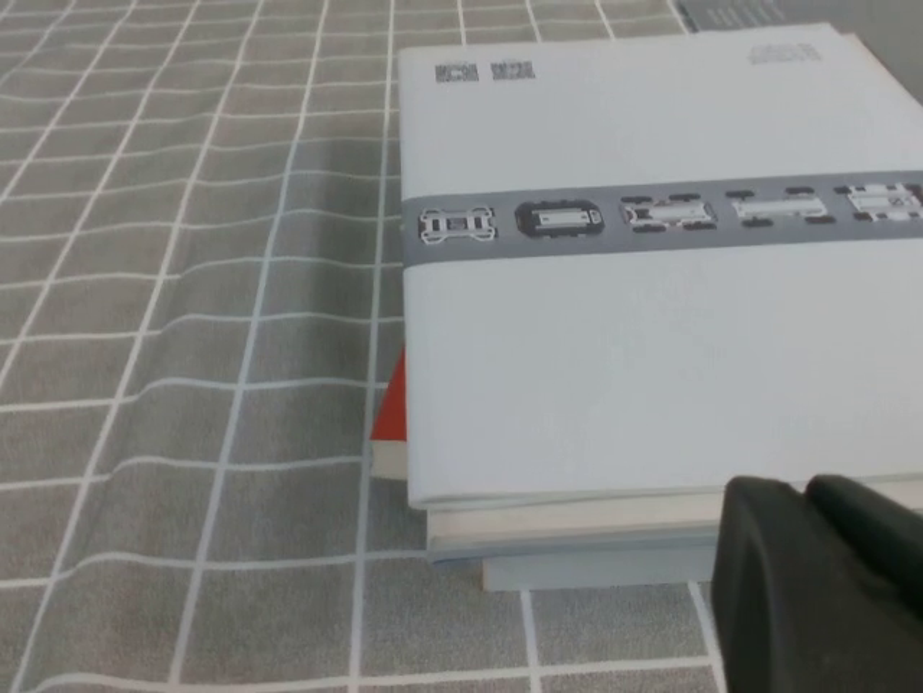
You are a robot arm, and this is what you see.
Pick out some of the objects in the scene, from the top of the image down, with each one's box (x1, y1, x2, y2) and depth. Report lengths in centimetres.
white book: [399, 25, 923, 508]; 27.9 cm
red book: [371, 351, 407, 479]; 25.9 cm
white book: [427, 479, 923, 560]; 21.1 cm

